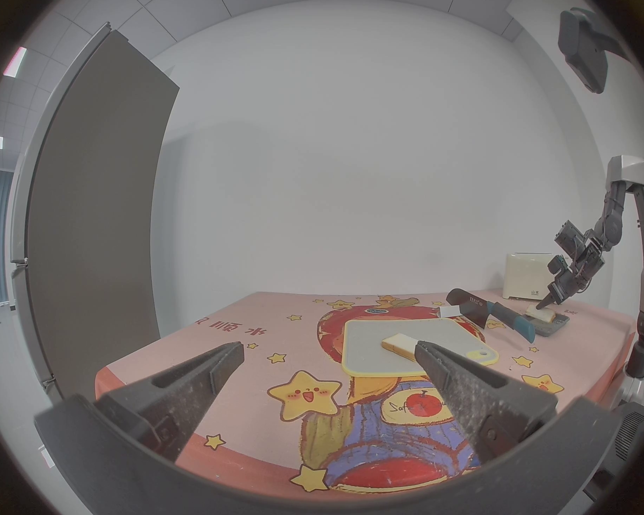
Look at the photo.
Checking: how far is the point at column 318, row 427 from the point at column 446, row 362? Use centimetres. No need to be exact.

15 centimeters

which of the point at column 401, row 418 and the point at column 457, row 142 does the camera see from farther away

the point at column 457, row 142

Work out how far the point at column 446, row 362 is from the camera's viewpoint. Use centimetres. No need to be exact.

7 centimeters

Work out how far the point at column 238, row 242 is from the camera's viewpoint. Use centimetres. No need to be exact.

72 centimeters

